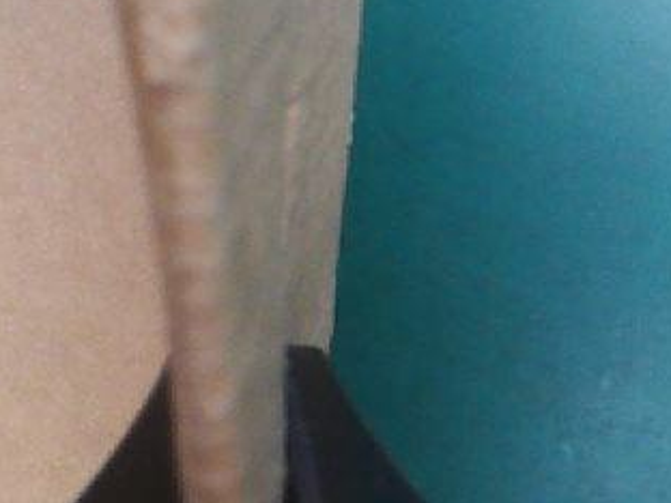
Tell me which of the surface at <162, 478> and the surface at <637, 121> is more distant from the lens.
A) the surface at <637, 121>
B) the surface at <162, 478>
A)
How far does the camera sit from the surface at <603, 372>?
A) 22.9 centimeters
B) 46.5 centimeters
C) 94.2 centimeters
D) 11.3 centimeters
A)
I'd like the distance from the camera to the surface at <211, 473>.
A) 6.2 centimeters
B) 9.2 centimeters
B)
Determine the distance from the surface at <162, 478> to the surface at <390, 289>.
A) 3.2 centimeters
B) 5.4 centimeters
C) 15.3 centimeters
D) 9.1 centimeters
C)
Estimate how far the surface at <351, 179> lies from the surface at <637, 121> in the physical scene.
A) 2.8 centimeters
B) 29.1 centimeters
C) 13.3 centimeters
D) 6.1 centimeters
D)
Guess how far the surface at <390, 289> is from the lens.
A) 24.0 centimeters
B) 16.3 centimeters
C) 11.1 centimeters
D) 35.4 centimeters
A)
